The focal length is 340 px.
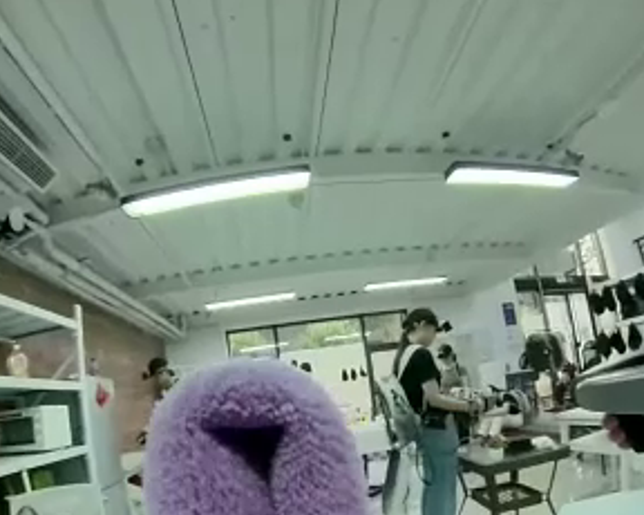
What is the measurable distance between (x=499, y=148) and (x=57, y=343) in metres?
4.14

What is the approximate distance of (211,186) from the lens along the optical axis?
2.07 m

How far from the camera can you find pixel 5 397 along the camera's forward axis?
1567 mm

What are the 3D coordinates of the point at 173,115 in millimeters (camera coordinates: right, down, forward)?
(-855, -905, 2002)

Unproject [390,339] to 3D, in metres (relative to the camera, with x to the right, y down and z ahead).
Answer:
(1.041, 1.180, 4.994)

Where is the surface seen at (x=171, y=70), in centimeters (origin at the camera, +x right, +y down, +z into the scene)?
(-74.5, -103.6, 172.0)

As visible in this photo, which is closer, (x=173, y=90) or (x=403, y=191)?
(x=173, y=90)

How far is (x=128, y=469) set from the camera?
2234 mm

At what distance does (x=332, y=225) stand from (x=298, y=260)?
0.87 meters

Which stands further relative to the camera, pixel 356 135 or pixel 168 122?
pixel 356 135

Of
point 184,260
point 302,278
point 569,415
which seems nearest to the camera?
point 569,415

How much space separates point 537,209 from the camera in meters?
3.96

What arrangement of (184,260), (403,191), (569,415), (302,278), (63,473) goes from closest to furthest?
(63,473) → (569,415) → (403,191) → (184,260) → (302,278)

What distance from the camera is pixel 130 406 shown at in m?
3.56

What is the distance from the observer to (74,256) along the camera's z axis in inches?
116.23

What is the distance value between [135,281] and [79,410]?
248.0cm

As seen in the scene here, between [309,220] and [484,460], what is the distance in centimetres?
268.1

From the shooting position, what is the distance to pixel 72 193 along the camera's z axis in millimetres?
2284

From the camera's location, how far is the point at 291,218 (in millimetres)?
3503

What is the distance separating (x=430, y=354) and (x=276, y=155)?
5.767 ft

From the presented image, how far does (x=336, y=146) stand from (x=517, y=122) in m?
1.38

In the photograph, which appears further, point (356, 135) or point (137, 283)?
point (137, 283)

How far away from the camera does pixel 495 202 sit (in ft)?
12.28
